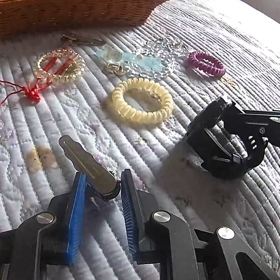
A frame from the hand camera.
Work out whether the tan stain at pixel [42, 159] or the wicker basket at pixel [70, 4] is the more distant one. -> wicker basket
Compute the depth of the metal hair clip at pixel [87, 164] in camera coordinates. Answer in m. Just the number. -> 0.128
From where the camera stands, is the point at [51, 189] or the point at [144, 115] closer? -> point at [51, 189]
Checking: how far is the point at [8, 132] from my camera right now (m)? Just the number. -> 0.140
i need the depth for the point at [205, 154]
Answer in m. Just the number. -> 0.149
Is the distance from the camera to the point at [184, 68] greater than the distance to the point at [246, 11]? True or false? -> False
Report the depth value at the point at [16, 170]. Answer in m. Just the number. -> 0.124
